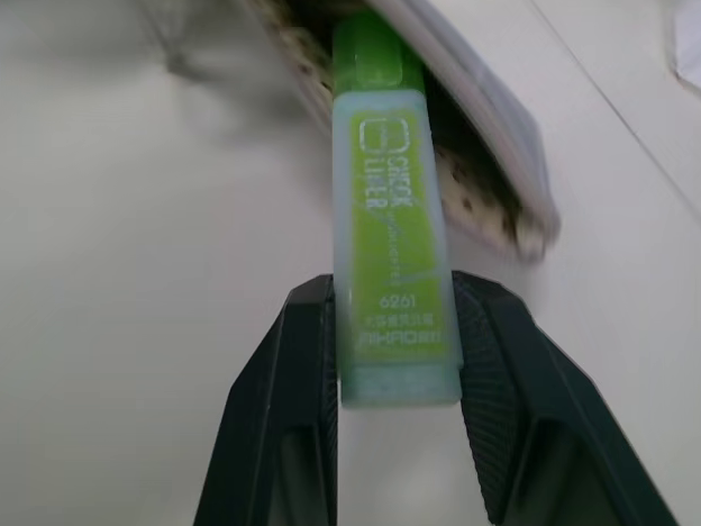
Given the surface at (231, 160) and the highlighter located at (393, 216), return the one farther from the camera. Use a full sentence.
Ranking the surface at (231, 160) and the highlighter located at (393, 216) by depth, the farther comes out as the surface at (231, 160).

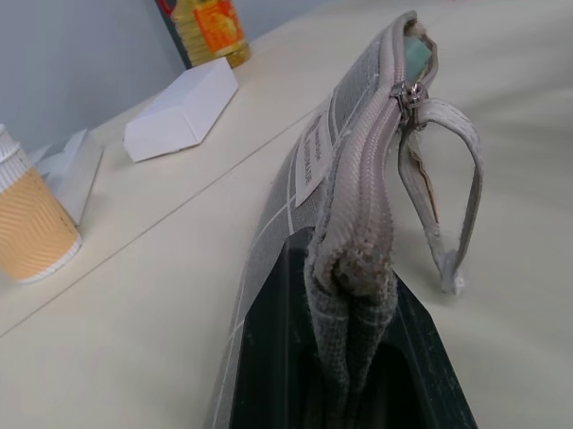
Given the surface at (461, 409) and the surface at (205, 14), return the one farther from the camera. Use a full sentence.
Ranking the surface at (461, 409) and the surface at (205, 14) by depth, the farther comes out as the surface at (205, 14).

